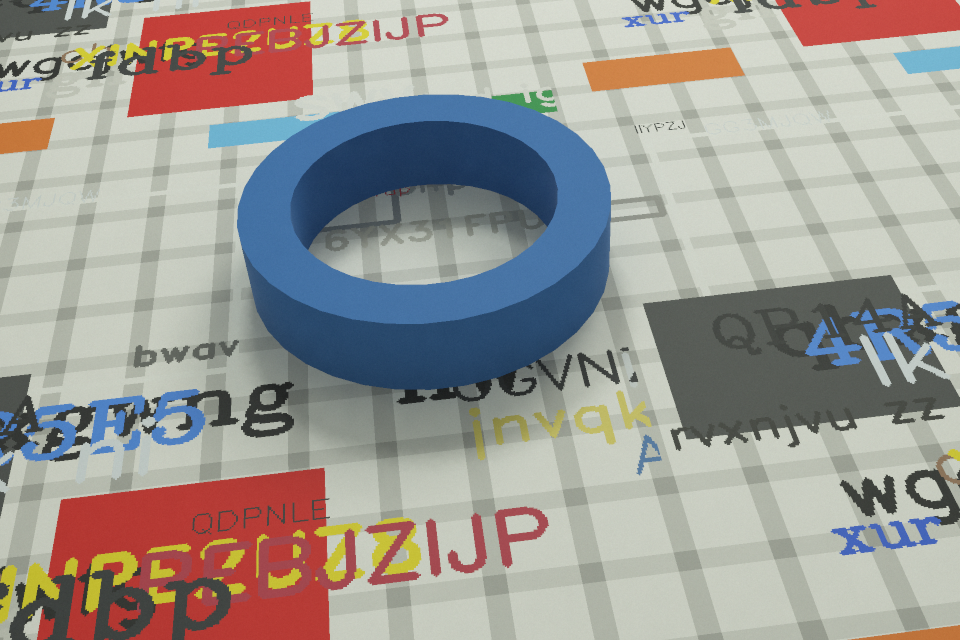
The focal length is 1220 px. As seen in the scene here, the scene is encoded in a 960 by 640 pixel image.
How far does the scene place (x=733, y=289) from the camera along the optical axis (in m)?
0.345

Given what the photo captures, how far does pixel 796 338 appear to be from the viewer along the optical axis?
33.0 centimetres

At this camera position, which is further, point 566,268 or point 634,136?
point 634,136

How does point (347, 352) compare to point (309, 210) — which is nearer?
point (347, 352)

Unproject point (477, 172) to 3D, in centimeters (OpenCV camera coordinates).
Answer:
(-0.1, -4.6, 38.2)

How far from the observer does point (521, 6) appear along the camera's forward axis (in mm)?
470

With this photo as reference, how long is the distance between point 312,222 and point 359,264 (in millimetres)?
21

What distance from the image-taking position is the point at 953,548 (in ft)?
0.911

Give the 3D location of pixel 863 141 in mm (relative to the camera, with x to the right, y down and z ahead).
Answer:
(125, -58, 395)

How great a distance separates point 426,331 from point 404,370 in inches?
0.61

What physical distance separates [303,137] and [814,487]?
182 mm

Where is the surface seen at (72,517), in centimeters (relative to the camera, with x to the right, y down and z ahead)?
(-9.9, 4.8, 29.6)

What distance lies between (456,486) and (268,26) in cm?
24.2

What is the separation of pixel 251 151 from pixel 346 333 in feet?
0.391

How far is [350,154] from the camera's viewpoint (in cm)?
37.1

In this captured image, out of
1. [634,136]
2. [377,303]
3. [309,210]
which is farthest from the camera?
[634,136]

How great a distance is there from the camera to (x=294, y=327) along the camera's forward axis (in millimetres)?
324

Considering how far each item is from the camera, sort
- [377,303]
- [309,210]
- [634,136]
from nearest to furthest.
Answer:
[377,303]
[309,210]
[634,136]

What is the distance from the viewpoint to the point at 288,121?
419mm

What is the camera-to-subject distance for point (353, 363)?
0.320m

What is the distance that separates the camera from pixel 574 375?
32.4 centimetres
